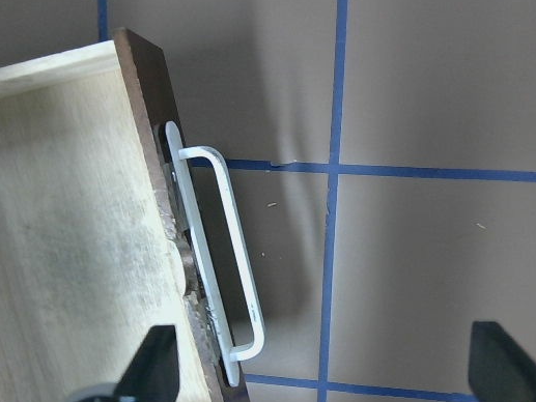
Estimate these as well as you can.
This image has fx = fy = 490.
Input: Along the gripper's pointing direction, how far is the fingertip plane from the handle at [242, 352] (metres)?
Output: Close to 0.187 m.
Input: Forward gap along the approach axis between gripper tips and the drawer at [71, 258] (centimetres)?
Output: 23.0 cm or so.
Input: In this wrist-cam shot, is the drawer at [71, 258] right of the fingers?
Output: No.
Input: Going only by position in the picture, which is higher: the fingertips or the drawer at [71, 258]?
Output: In the picture, the drawer at [71, 258] appears higher than the fingertips.
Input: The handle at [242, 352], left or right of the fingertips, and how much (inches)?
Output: 2.0 in to the left, approximately.
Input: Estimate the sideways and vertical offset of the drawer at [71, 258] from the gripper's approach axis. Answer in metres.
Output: The gripper should go 0.195 m to the left and 0.045 m down.
